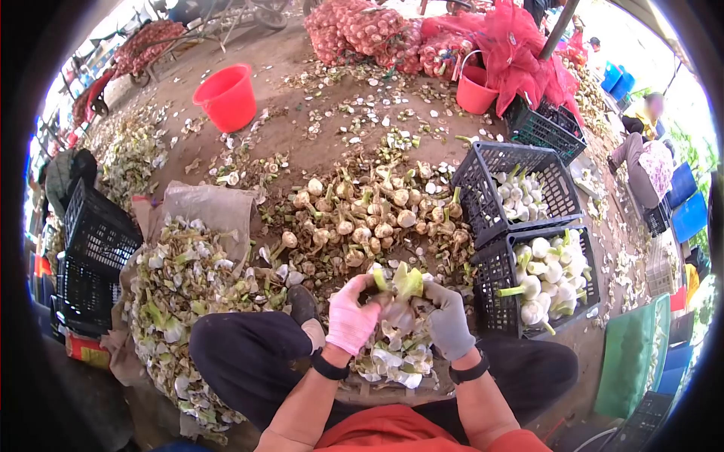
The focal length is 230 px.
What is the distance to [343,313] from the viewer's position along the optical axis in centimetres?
29.8

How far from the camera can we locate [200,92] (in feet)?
2.354

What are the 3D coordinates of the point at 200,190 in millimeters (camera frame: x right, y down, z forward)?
(-695, -129, 721)

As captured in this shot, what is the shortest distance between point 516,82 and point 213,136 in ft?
5.012

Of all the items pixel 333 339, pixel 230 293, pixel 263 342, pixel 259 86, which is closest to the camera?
pixel 333 339

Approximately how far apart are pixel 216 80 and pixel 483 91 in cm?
131.5

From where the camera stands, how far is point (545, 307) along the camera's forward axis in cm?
44.7

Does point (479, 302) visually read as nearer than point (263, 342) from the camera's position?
No

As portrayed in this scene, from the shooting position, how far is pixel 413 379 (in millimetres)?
555

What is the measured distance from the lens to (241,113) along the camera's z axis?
843 mm

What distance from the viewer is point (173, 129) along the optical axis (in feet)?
3.082

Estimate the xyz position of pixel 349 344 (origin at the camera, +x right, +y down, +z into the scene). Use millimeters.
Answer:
(-34, 163, 279)

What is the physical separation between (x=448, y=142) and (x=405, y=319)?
847mm

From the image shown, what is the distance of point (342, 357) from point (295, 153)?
0.811 m

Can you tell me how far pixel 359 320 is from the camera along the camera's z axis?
11.61 inches

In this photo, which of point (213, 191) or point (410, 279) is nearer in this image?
point (410, 279)

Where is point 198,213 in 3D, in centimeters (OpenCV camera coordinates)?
(-67.5, -3.6, 69.5)

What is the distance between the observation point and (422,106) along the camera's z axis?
1039 millimetres

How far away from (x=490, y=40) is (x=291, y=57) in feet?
4.263

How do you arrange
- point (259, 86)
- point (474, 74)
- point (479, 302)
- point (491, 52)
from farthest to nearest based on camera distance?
point (259, 86), point (474, 74), point (491, 52), point (479, 302)

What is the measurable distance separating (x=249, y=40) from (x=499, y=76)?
1.948 metres

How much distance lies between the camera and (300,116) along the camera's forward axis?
974 millimetres

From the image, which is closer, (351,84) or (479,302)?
(479,302)
